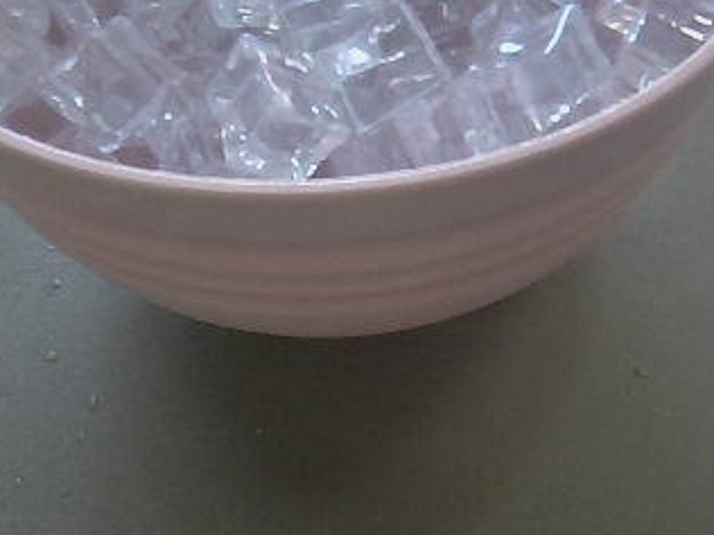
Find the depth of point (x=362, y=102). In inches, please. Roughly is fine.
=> Its depth is about 9 in.
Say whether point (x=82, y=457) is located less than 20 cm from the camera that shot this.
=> nope
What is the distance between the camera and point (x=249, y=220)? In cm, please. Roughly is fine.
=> The camera is 17 cm from point (x=249, y=220).
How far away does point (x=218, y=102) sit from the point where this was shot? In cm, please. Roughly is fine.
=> Approximately 24 cm.
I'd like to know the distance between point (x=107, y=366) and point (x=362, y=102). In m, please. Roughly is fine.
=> I'd say 0.09 m.
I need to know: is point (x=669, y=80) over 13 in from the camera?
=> nope
